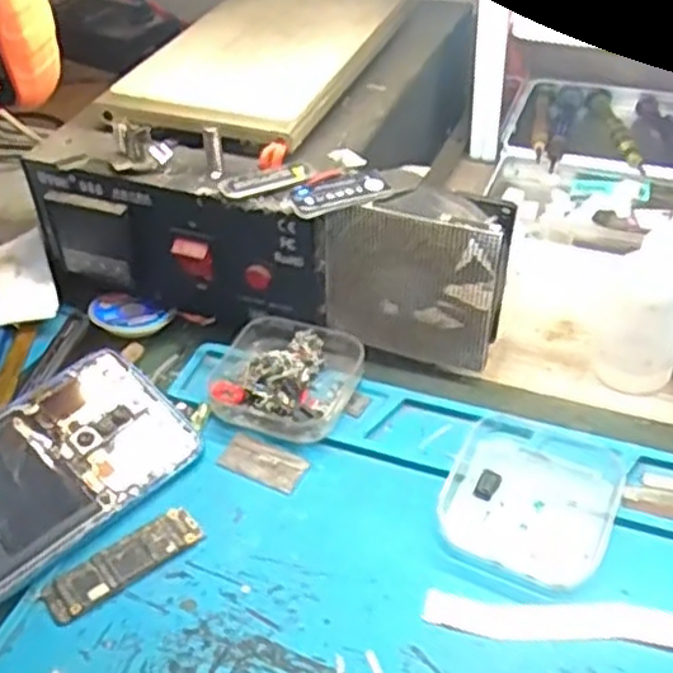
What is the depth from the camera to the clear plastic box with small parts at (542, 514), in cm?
34.0
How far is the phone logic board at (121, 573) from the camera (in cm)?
33.8
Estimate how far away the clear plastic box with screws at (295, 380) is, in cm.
40.4
